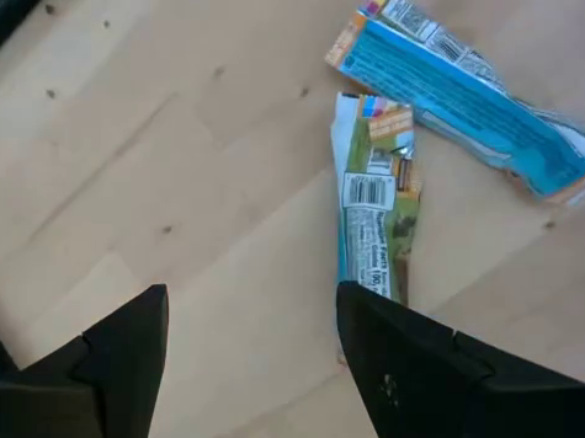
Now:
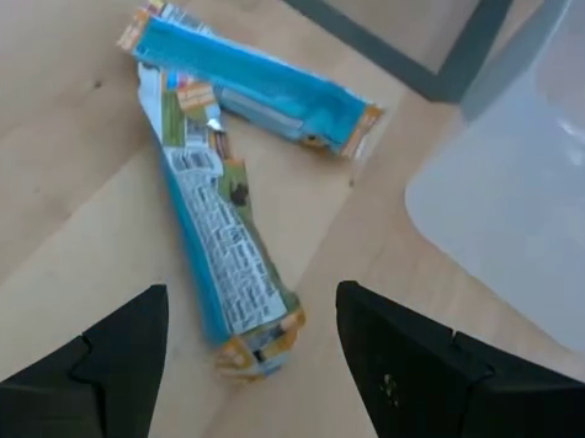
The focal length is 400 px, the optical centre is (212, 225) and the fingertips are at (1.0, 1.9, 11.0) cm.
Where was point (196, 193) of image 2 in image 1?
[358, 229]
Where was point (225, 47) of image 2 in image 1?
[442, 62]
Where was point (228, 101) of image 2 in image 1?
[429, 122]
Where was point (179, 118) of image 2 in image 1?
[366, 146]
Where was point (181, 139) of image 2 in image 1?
[363, 167]
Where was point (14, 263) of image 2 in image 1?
[222, 250]
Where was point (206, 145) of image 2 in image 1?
[388, 173]
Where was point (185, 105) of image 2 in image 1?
[375, 134]
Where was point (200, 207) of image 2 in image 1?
[357, 244]
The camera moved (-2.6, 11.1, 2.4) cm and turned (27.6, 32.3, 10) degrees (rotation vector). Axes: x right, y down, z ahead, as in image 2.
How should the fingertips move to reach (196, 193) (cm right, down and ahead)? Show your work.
Same point in image 1: (358, 229)
Lens distortion: small
With the camera's turn undone = (358, 229) rotated by (-27.6, -32.3, -10) degrees = (142, 431)
Shift in y = 431 - 193 = 238 px
Pixels from centre = 431 - 225 = 206 px
Depth = (focal length * move down - pixels from centre * move ahead) / shift = (400 * 11.1 - 206 * 2.4) / 238 = (4440 - 494.4) / 238 = 3945.6 / 238 = 16.6 cm
Right of the camera = (x - centre x) * depth / focal length = (196 - 212) * 16.6 / 400 = -0.7 cm
Down from the camera = (y - centre y) * depth / focal length = (193 - 225) * 16.6 / 400 = -1.3 cm
Offset = (right, down, depth) - fingertips = (-0.7, -1.3, 16.6) - (1.0, 1.9, 11.0) = (-1.7, -3.2, 5.6) cm
Would the fingertips close on that exact spot? no
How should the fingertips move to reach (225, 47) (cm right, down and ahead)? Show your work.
Same point in image 1: (442, 62)
Lens distortion: small
With the camera's turn undone = (442, 62) rotated by (-27.6, -32.3, -10) degrees = (176, 261)
Shift in y = 261 - 47 = 214 px
Pixels from centre = 261 - 225 = 36 px
Depth = (focal length * move down - pixels from centre * move ahead) / shift = (400 * 11.1 - 36 * 2.4) / 214 = (4440 - 86.4) / 214 = 4353.6 / 214 = 20.3 cm
Right of the camera = (x - centre x) * depth / focal length = (225 - 212) * 20.3 / 400 = 0.7 cm
Down from the camera = (y - centre y) * depth / focal length = (47 - 225) * 20.3 / 400 = -9.0 cm
Offset = (right, down, depth) - fingertips = (0.7, -9.0, 20.3) - (1.0, 1.9, 11.0) = (-0.3, -10.9, 9.3) cm
Would the fingertips close on that exact spot? no
